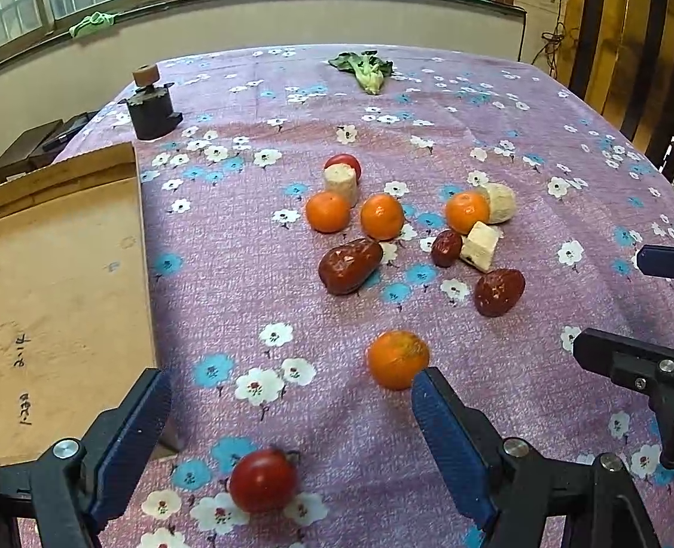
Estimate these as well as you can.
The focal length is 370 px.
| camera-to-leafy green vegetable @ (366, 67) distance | 51 cm |
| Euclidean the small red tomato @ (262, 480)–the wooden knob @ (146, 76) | 45 cm |
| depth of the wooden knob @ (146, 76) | 36 cm |
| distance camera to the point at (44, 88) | 109 cm |
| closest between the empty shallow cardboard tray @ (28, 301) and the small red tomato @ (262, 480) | the small red tomato |
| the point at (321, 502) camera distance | 15 cm |
